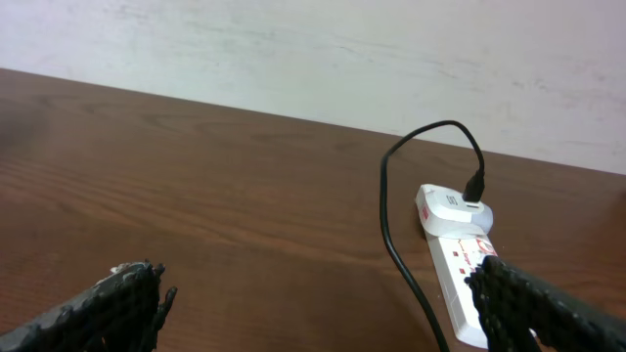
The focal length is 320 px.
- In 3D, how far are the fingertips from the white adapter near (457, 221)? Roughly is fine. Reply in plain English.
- Right now, the white adapter near (457, 221) is 28 cm from the gripper tips.
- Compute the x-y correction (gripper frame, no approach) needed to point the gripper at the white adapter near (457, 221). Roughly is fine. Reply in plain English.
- Aligning the claw with the white adapter near (457, 221) in gripper coordinates takes 15 cm to the right and 11 cm down.
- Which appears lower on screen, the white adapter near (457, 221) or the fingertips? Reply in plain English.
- The fingertips are lower in the picture.
